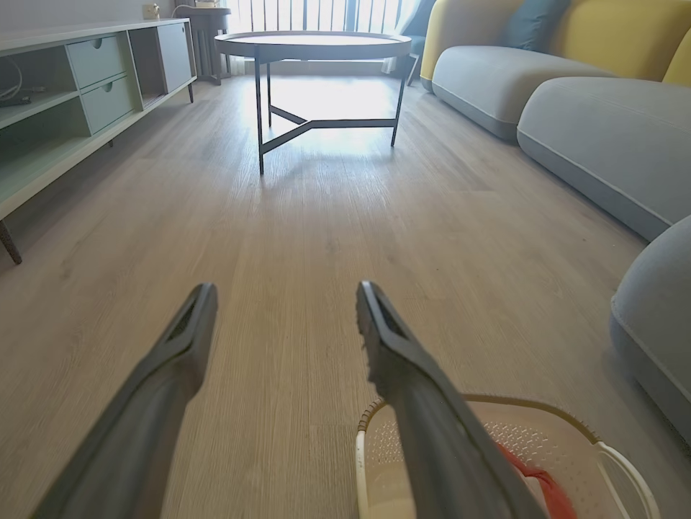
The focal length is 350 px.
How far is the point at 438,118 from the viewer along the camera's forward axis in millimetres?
2137

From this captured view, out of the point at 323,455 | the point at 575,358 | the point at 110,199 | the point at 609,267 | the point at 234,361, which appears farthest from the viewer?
the point at 110,199

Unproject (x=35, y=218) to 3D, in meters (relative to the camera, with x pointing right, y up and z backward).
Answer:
(-1.035, 0.135, -1.033)

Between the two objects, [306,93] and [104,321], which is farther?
[306,93]

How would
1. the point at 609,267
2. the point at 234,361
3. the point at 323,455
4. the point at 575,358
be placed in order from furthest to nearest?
the point at 609,267 > the point at 575,358 > the point at 234,361 > the point at 323,455

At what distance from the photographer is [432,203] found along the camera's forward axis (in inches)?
49.82

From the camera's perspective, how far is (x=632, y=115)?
1.118 metres

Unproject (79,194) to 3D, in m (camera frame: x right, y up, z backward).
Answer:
(-0.989, 0.243, -1.176)

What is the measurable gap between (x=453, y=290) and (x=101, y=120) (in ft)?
4.414

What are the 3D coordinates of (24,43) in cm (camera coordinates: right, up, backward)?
(-86.5, 58.8, -80.1)

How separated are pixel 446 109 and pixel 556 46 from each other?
2.173ft

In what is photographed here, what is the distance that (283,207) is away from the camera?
3.874 ft

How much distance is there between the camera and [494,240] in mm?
1096

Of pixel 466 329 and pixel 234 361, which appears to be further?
pixel 466 329

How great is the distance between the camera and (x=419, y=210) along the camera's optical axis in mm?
1217

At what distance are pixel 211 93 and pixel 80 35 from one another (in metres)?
1.618

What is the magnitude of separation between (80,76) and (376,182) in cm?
110.9

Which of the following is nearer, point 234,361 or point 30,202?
point 234,361

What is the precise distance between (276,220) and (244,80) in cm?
235.8

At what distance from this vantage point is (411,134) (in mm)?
1872

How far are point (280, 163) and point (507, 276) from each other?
988mm

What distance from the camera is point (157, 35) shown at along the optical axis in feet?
5.117

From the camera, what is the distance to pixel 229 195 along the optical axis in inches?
48.37
